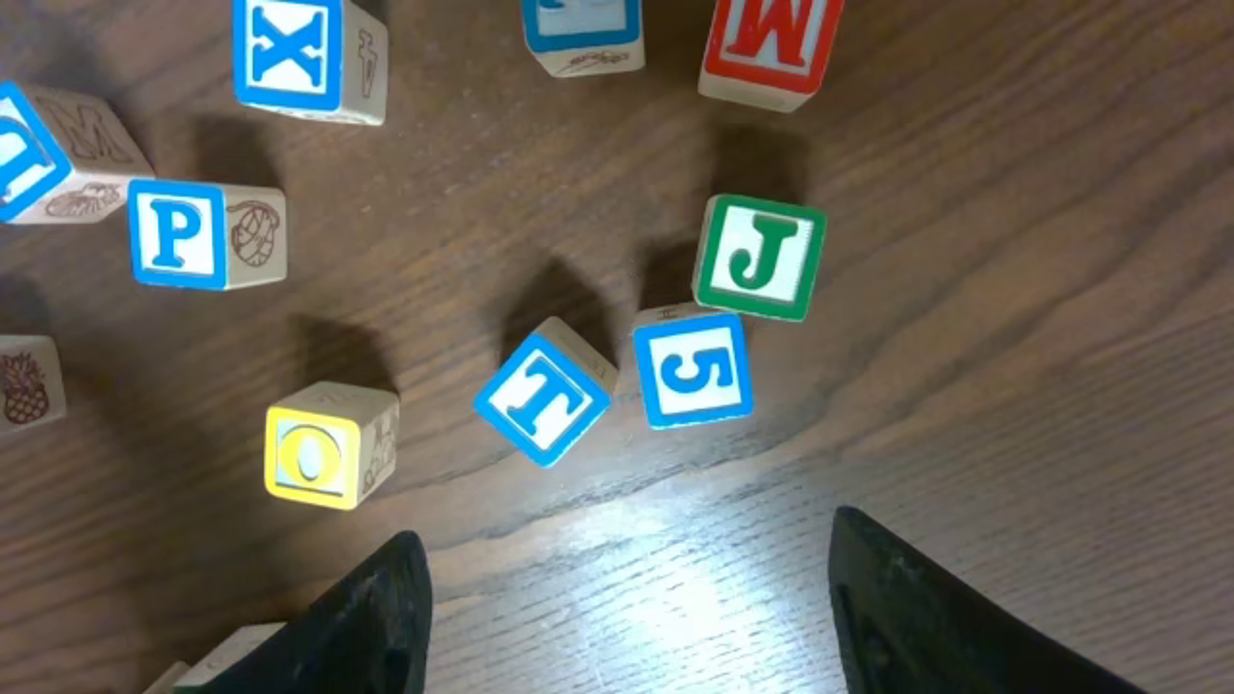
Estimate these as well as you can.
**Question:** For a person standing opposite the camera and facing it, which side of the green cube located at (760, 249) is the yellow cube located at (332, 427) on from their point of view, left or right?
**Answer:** right

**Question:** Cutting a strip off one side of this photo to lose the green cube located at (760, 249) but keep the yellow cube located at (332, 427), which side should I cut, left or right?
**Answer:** right

